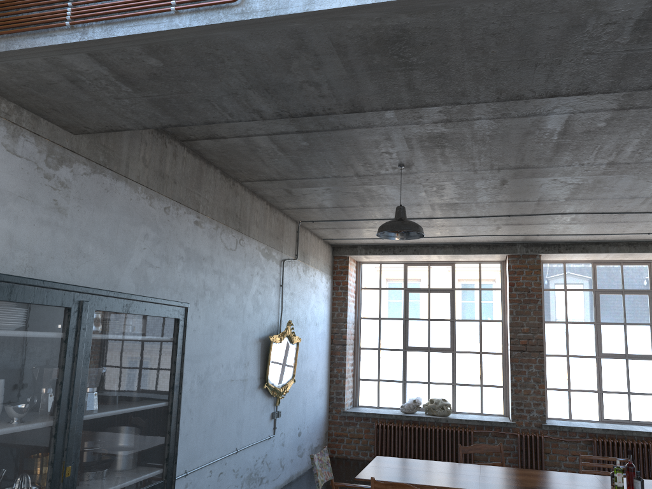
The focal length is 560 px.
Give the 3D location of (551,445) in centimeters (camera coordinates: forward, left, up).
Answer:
(936, -373, -333)

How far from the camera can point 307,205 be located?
7.82m

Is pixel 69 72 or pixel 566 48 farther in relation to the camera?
pixel 69 72

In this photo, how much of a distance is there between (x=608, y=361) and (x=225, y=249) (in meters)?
7.47

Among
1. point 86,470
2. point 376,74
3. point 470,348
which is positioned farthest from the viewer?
point 470,348

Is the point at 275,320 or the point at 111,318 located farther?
the point at 275,320

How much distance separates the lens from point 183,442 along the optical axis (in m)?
5.42

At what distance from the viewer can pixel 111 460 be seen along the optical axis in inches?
137

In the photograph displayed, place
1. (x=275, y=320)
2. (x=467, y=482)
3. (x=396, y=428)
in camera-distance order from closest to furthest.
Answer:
1. (x=467, y=482)
2. (x=275, y=320)
3. (x=396, y=428)

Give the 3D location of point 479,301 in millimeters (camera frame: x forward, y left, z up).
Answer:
(10796, -2940, -1090)

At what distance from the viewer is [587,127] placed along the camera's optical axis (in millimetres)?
4758

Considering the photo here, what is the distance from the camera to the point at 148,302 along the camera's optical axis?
385 centimetres

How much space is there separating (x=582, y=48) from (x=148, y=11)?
2.03 metres

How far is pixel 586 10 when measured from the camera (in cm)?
235

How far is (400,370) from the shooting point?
10997 mm

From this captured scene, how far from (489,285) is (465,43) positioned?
8.73 meters

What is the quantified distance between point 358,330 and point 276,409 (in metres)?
3.80

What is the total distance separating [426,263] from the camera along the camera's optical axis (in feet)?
36.8

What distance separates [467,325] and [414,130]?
6.67 metres

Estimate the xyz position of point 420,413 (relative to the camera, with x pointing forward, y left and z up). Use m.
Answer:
(10.32, -1.73, -3.09)

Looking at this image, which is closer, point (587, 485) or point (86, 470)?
point (86, 470)

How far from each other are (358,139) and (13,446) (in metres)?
3.64

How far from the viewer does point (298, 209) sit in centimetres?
806
